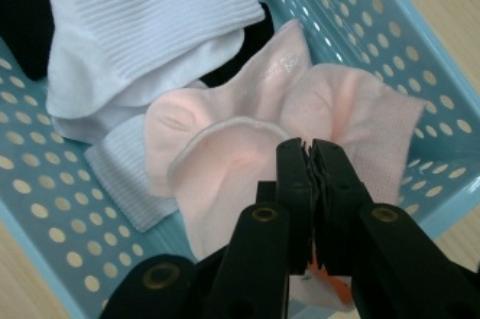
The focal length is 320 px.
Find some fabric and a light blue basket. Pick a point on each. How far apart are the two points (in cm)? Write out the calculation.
Fabric: pixel (149, 28), depth ≈ 18.5 cm
Light blue basket: pixel (369, 33), depth ≈ 18.1 cm
Gap across the image ≈ 12.9 cm
Depth gap = 18.5 - 18.1 = 0.4 cm
Total distance = √(gap across the image² + depth gap²) = √(12.9² + 0.4²) = 12.9 cm
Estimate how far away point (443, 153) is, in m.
0.184
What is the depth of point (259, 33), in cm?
20.6
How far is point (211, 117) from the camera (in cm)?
19.1
